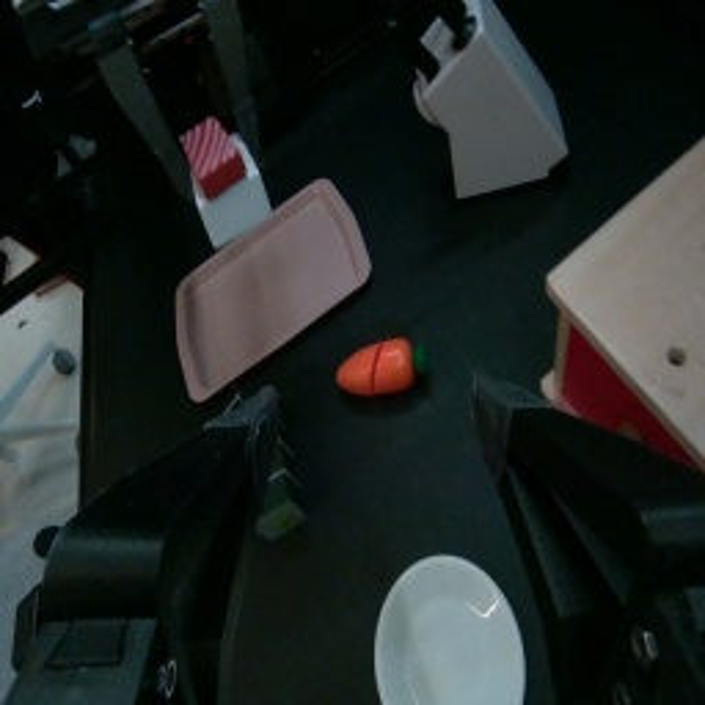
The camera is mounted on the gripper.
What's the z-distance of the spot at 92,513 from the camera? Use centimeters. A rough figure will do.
~8 centimeters
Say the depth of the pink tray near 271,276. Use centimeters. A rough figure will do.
~50 centimeters
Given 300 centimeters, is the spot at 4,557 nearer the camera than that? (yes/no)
yes
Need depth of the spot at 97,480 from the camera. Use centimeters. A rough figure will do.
~47 centimeters
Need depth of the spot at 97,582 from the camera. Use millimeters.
~70 millimeters
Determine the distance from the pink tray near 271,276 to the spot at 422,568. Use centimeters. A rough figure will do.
~30 centimeters
